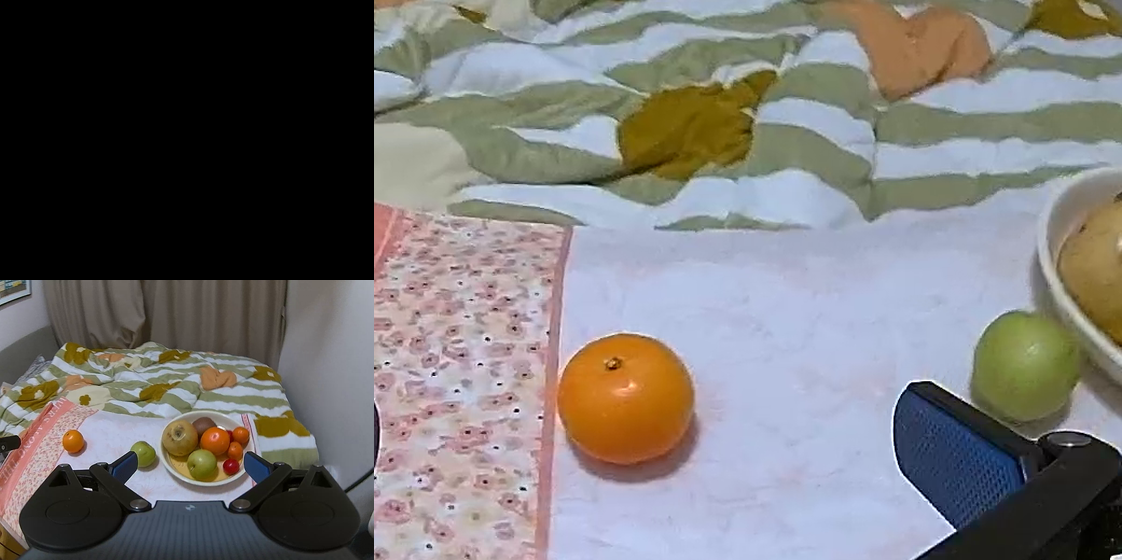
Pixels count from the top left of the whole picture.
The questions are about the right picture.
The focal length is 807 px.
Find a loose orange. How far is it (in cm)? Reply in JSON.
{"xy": [626, 399], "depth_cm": 32.8}
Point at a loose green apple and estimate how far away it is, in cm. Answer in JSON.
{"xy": [1026, 365], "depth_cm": 32.9}
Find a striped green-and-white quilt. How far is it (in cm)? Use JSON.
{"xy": [528, 63], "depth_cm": 95.1}
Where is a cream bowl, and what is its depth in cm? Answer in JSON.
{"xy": [1073, 297], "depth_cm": 36.7}
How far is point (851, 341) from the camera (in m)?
0.399
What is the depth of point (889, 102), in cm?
92.8
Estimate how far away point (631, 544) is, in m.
0.316
